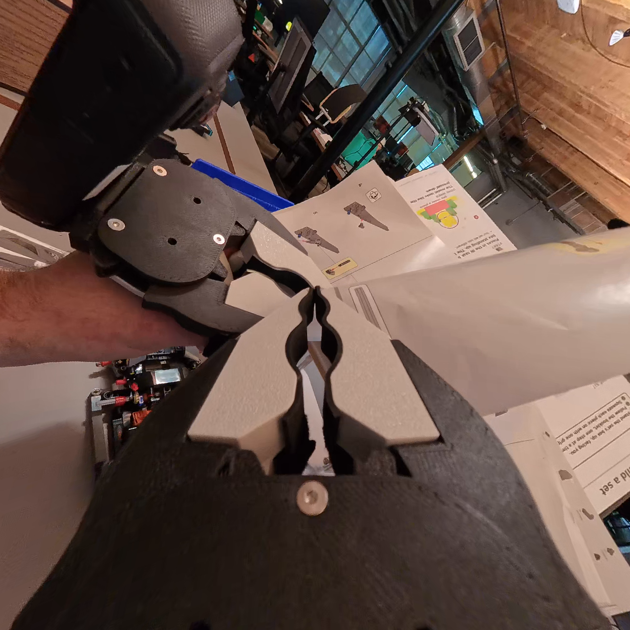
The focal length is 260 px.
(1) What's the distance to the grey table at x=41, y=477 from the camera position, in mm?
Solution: ~221 millimeters
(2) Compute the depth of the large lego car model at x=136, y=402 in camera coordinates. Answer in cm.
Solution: ~27 centimeters
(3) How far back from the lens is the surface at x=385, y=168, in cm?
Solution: ~493 centimeters
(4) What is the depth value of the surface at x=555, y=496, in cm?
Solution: ~26 centimeters
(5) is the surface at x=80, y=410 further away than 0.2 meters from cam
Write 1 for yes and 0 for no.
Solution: 1
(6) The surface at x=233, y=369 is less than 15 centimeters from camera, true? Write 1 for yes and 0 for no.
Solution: 1
